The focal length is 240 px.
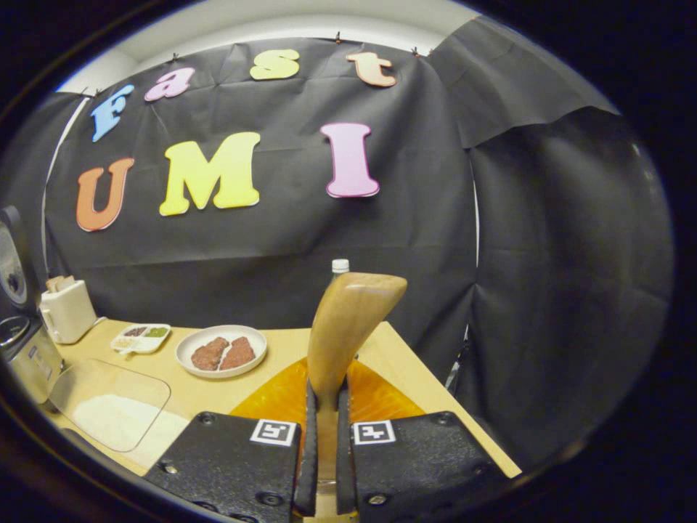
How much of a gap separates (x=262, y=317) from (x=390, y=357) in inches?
17.55

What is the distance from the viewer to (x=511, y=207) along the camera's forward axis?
59.2 centimetres

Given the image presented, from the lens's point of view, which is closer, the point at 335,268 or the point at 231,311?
the point at 335,268

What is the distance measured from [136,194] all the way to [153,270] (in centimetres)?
31.4

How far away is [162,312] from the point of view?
586 mm

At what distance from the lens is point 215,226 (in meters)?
0.626

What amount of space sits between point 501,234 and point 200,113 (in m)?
1.156

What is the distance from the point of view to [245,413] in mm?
68

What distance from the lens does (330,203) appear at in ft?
2.250

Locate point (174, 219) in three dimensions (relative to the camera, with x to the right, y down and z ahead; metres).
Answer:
(-0.549, -0.161, 0.582)

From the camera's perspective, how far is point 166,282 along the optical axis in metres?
0.587

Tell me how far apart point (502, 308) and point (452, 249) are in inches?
11.59

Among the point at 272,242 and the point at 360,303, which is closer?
the point at 360,303

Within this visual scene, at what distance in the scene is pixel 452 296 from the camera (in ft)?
2.508

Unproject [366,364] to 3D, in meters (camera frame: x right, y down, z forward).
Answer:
(0.037, 0.214, 0.391)

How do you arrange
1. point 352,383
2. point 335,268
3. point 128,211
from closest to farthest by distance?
point 352,383 → point 335,268 → point 128,211

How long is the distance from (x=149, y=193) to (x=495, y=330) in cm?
130.3

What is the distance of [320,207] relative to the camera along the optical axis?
2.238 ft

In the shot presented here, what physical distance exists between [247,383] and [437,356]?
0.740 metres

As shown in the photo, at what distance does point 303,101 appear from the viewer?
64.0cm

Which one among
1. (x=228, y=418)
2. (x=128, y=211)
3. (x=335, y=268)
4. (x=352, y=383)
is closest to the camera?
(x=228, y=418)

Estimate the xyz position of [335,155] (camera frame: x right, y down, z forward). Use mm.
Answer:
(-33, -386, 674)

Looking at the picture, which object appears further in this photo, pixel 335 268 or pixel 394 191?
pixel 394 191
